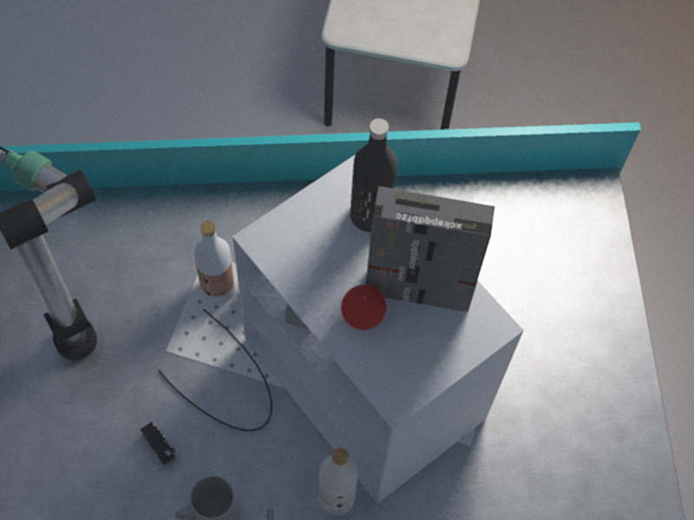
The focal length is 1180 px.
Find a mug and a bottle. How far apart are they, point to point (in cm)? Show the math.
Mug: pixel (211, 500), depth ≈ 244.3 cm
Bottle: pixel (337, 483), depth ≈ 225.7 cm
Difference across the image ≈ 27.3 cm
Depth difference = 244.3 − 225.7 = 18.6 cm
Distance = √(difference across the image² + depth difference²) = √(27.3² + 18.6²) = 33.0 cm
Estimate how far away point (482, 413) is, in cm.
246.4
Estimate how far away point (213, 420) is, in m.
2.523
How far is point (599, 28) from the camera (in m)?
4.095
